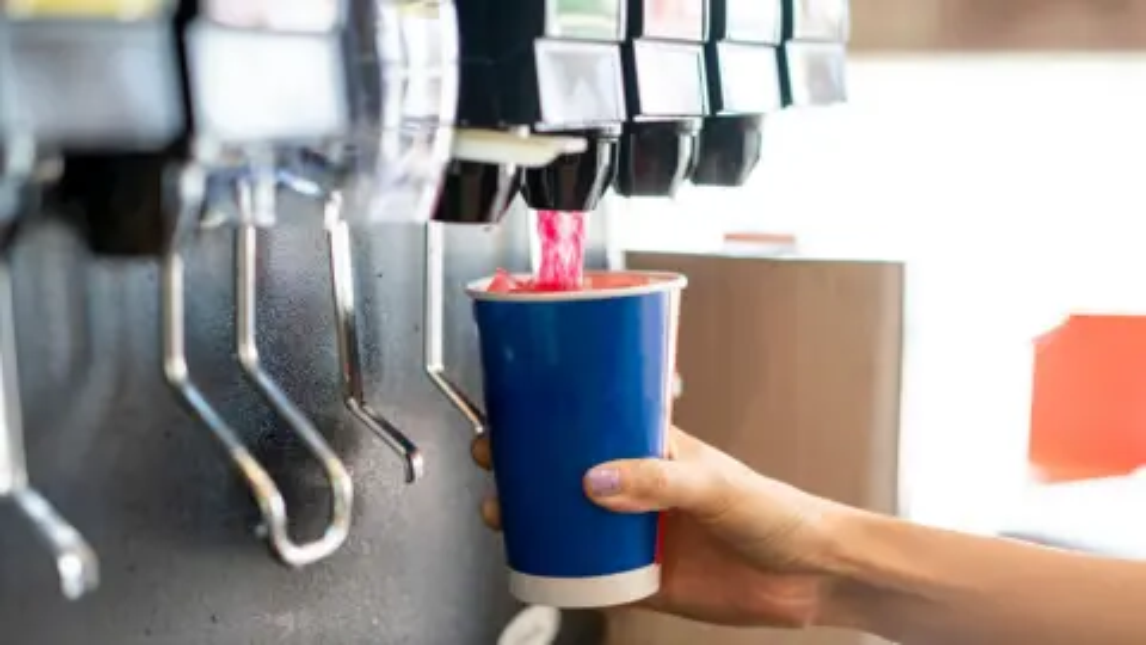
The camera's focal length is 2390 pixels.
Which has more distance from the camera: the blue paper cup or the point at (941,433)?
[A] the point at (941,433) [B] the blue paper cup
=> [A] the point at (941,433)
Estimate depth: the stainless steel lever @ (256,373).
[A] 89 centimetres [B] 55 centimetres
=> [A] 89 centimetres
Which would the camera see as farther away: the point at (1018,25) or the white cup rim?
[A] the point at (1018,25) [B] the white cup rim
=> [A] the point at (1018,25)
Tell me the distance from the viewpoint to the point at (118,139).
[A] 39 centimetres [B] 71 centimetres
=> [B] 71 centimetres
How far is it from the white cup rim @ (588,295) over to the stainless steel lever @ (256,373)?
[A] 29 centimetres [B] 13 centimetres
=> [B] 13 centimetres
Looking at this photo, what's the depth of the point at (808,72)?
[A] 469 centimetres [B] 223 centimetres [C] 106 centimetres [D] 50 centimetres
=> [C] 106 centimetres
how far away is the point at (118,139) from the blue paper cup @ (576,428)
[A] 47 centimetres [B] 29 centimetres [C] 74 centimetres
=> [B] 29 centimetres
